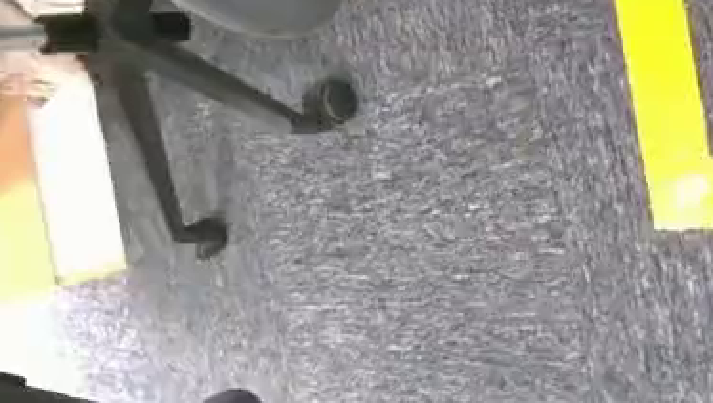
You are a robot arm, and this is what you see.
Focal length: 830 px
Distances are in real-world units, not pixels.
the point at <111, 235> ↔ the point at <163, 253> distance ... 0.16 m
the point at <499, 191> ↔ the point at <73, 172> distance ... 0.89 m
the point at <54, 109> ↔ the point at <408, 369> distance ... 0.82 m
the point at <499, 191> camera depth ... 0.92 m
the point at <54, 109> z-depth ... 1.46 m
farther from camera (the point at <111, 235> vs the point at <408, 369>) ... the point at <111, 235>
